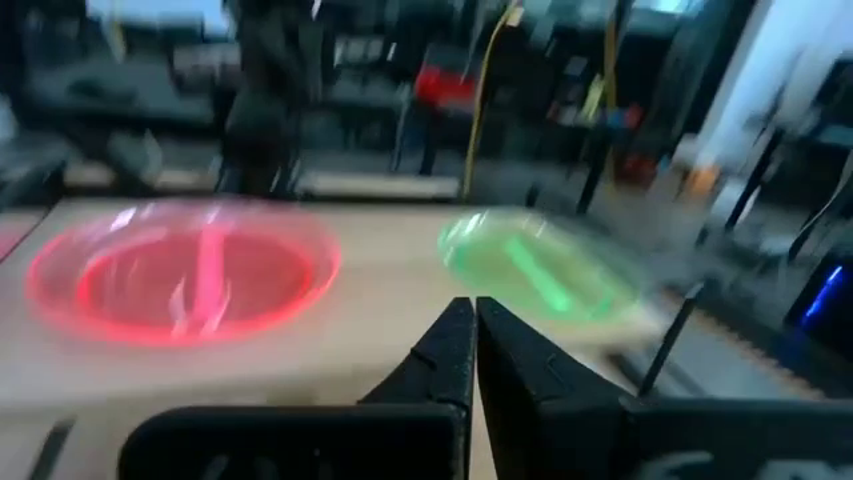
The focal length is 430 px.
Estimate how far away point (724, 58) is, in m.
3.696
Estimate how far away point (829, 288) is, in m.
2.211
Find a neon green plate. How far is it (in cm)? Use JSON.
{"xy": [525, 264], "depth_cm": 34.2}
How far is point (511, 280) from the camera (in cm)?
31.7
